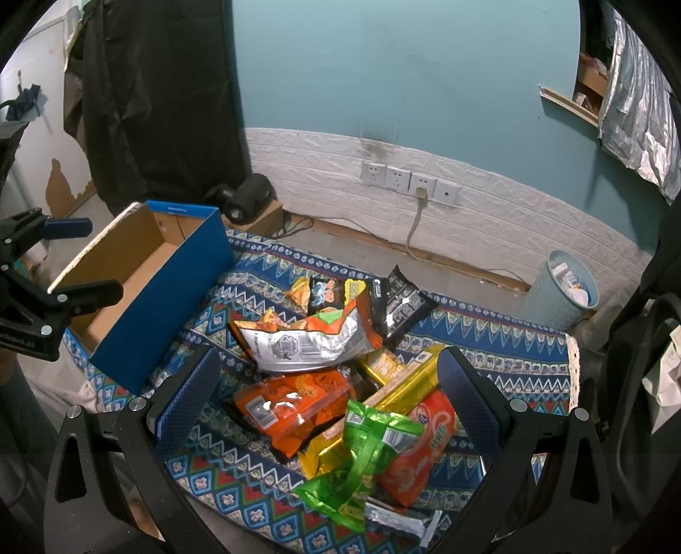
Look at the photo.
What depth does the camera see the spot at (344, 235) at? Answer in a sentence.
Looking through the camera, the spot at (344, 235) is about 42.3 inches away.
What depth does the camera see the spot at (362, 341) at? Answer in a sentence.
Looking through the camera, the spot at (362, 341) is about 10.3 inches away.
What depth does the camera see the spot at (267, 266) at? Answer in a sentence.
Looking through the camera, the spot at (267, 266) is about 16.9 inches away.
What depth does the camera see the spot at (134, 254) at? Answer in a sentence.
Looking through the camera, the spot at (134, 254) is about 17.5 inches away.
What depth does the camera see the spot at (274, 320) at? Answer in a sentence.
Looking through the camera, the spot at (274, 320) is about 13.1 inches away.
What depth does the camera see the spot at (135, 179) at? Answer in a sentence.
Looking through the camera, the spot at (135, 179) is about 24.2 inches away.
